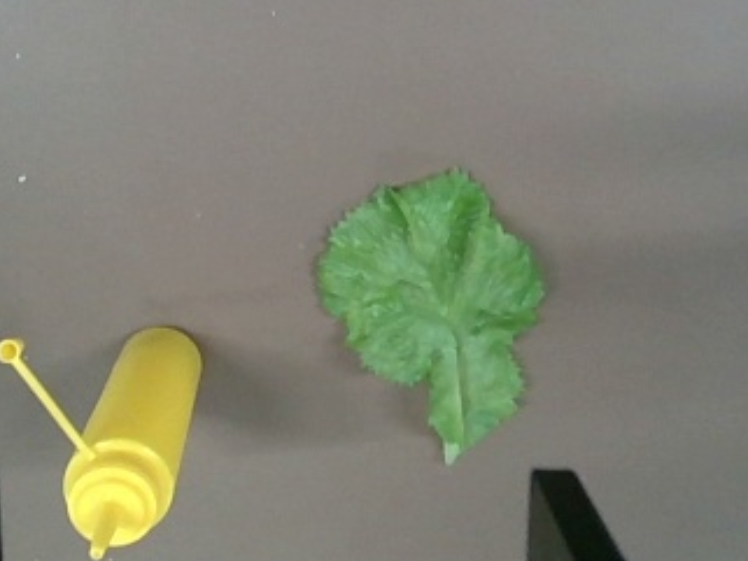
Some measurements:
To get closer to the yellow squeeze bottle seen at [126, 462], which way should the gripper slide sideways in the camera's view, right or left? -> Left.
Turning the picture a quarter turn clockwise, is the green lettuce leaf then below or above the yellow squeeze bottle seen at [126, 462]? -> Below.
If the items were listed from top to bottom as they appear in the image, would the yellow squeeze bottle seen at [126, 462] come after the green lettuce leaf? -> Yes.
